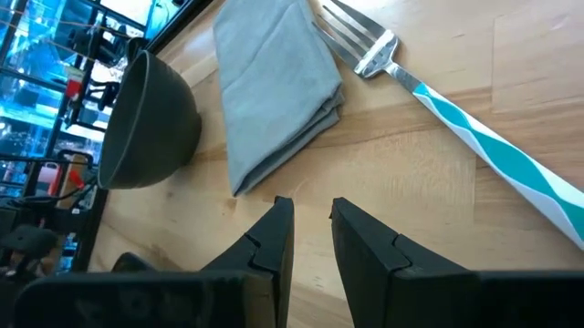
How far off are the gripper fingertips from the grey napkin at (278, 72)? Round it. Answer in a sentence.
The straight-line distance between the gripper tips and the grey napkin at (278, 72) is 14 cm.

how much to nudge the hand left or right for the fork at (554, 196)
Round it. Answer in a sentence.
Taken left-right from the claw, the fork at (554, 196) is located 7 cm to the right.

On which side, left or right, of the fingers is the dark round bowl at (152, 133)? Answer in a sentence.
Relative to the gripper, the dark round bowl at (152, 133) is on the left.

